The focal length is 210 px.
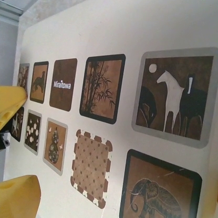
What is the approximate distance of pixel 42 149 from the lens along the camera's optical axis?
0.608 feet

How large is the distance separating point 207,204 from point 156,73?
5.8 cm

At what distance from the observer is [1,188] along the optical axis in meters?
0.081

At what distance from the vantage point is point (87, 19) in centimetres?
14.3

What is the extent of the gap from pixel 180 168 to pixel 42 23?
0.193 metres

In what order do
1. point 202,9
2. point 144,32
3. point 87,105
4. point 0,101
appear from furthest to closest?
point 0,101 → point 87,105 → point 144,32 → point 202,9

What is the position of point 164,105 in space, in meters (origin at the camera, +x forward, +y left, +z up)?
(0.088, -0.024, 0.001)

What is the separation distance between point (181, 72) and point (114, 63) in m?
0.044

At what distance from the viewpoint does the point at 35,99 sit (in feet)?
0.678

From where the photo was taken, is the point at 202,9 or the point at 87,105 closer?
the point at 202,9

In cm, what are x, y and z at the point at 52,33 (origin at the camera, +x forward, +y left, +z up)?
(18.8, 5.0, 6.8)

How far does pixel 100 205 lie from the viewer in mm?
117

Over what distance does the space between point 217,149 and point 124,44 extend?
0.228ft

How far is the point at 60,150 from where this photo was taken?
158 mm

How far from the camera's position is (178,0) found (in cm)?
8.8

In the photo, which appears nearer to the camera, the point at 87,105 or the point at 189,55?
the point at 189,55

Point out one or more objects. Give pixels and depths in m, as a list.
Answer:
- box [131,37]: 0.107 m

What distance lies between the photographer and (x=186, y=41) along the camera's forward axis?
8.3 cm
